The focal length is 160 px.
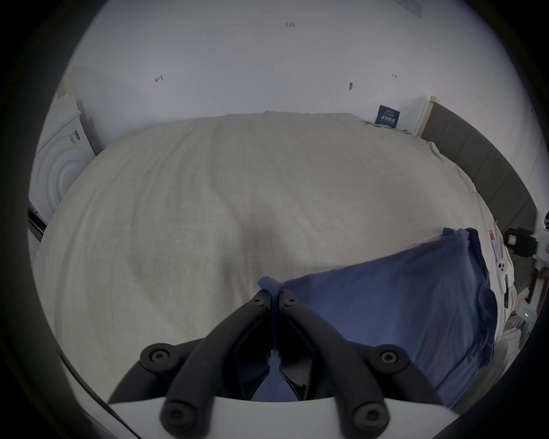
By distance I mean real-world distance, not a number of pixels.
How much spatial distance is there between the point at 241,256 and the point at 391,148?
624 mm

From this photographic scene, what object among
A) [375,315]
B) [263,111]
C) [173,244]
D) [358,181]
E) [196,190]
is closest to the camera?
[375,315]

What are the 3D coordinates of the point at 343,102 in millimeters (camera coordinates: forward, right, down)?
(667, 368, -630)

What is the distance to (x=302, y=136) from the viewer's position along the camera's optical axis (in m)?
0.449

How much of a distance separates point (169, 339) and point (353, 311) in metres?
0.232

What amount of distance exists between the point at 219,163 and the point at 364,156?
0.392 metres

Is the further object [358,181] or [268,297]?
[358,181]

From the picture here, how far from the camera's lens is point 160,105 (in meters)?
0.574

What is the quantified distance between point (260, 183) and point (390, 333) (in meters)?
0.323

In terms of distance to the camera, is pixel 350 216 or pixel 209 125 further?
pixel 209 125

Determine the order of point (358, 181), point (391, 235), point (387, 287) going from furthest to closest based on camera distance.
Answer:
1. point (358, 181)
2. point (391, 235)
3. point (387, 287)

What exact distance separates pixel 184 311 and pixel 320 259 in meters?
0.194

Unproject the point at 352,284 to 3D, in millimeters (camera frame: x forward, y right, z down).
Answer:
(186, 102, 84)

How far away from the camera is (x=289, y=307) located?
0.273ft

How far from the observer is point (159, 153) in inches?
15.42

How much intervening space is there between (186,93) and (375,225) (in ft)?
3.096

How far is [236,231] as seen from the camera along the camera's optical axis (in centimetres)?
23.5

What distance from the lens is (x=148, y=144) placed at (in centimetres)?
44.8

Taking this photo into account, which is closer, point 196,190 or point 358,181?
point 196,190

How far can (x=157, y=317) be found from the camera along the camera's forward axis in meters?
0.150

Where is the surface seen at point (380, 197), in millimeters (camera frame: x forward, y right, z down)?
(297, 226, -49)

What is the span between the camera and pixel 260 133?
45.6 centimetres

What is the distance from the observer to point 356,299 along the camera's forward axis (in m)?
0.173
